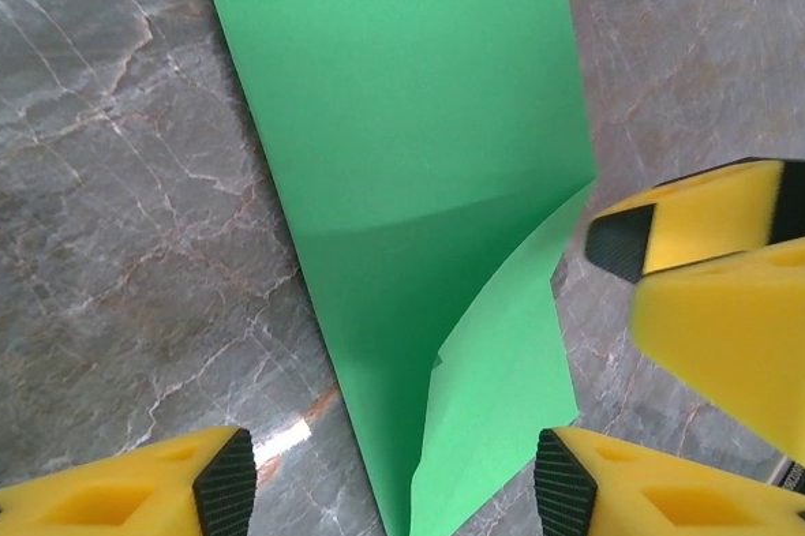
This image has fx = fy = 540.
Input: What move in the gripper's own frame would carry the fingertips to the green sheet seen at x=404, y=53 (cm)? Leave out the unit. Positive means right and down and forward.
Output: [0.2, -5.7, 8.9]
